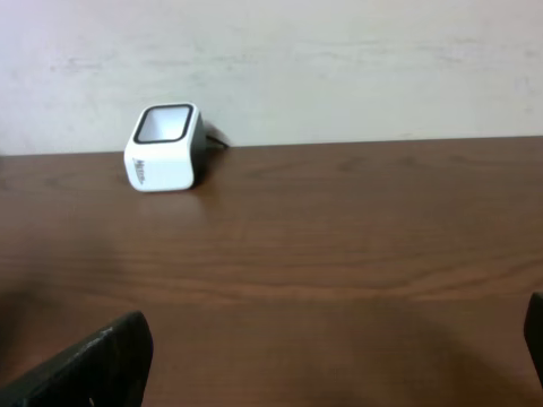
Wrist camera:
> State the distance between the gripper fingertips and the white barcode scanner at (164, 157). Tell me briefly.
440 millimetres, roughly.
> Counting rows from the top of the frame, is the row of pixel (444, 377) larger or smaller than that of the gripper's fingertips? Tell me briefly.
The row number is larger for pixel (444, 377).
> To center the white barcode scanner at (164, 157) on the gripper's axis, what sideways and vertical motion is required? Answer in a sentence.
It's 213 millimetres to the left and 72 millimetres down in the gripper's frame.
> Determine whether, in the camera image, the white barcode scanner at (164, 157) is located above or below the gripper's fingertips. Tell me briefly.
The white barcode scanner at (164, 157) appears above the gripper's fingertips in the camera image.
